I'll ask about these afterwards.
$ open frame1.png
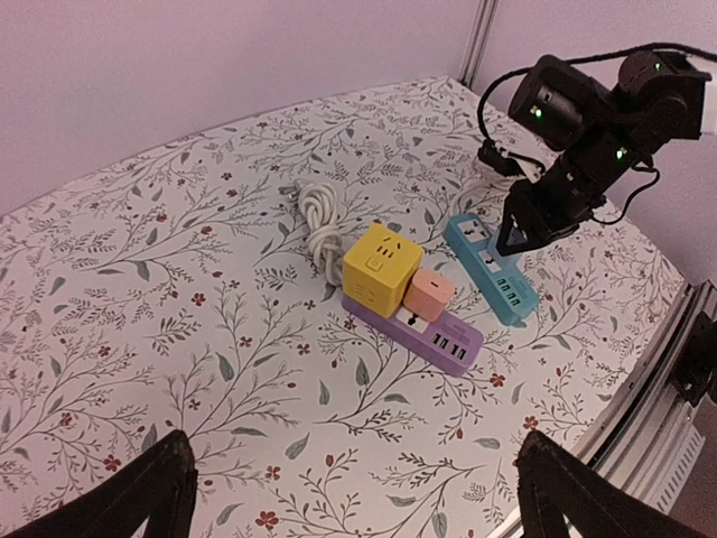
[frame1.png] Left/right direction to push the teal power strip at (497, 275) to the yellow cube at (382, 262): left.
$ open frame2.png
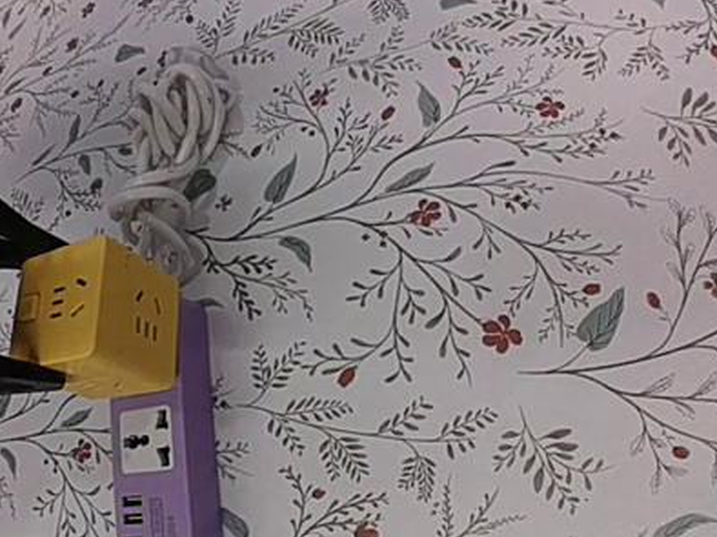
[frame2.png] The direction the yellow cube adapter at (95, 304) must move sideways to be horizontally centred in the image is right.
